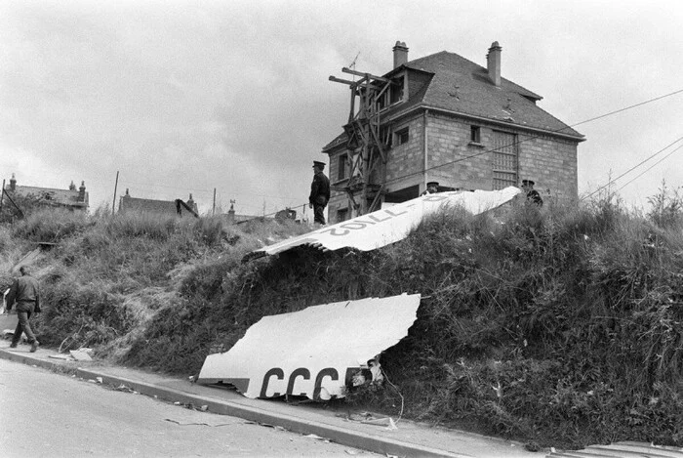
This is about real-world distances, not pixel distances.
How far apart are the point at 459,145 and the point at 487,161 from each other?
1.93 meters

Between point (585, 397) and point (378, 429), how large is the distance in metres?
2.29

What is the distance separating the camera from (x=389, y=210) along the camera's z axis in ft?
37.7

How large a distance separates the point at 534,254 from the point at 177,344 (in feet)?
23.1

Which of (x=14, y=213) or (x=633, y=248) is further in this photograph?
(x=14, y=213)

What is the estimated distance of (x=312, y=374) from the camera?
27.9ft

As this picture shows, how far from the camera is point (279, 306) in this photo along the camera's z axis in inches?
438

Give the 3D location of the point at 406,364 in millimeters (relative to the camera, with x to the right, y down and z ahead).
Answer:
(889, 1858, 8375)

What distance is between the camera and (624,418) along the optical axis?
20.0ft

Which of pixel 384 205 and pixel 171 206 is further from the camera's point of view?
pixel 171 206

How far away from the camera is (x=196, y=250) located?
16016 millimetres

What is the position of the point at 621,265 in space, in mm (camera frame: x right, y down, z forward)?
(3121, 403, 6824)

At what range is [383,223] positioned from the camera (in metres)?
10.5

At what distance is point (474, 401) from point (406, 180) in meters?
25.3

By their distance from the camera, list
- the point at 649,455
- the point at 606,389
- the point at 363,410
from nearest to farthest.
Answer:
1. the point at 649,455
2. the point at 606,389
3. the point at 363,410

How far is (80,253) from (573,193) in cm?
1544

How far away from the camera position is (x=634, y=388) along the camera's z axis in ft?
20.4

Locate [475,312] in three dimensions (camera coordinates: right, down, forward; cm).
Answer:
(176, 110, 803)

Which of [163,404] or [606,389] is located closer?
[606,389]

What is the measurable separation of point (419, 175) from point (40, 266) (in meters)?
18.0

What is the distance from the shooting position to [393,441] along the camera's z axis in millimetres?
6316

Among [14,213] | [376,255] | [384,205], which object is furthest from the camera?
[14,213]

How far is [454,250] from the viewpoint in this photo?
8773mm
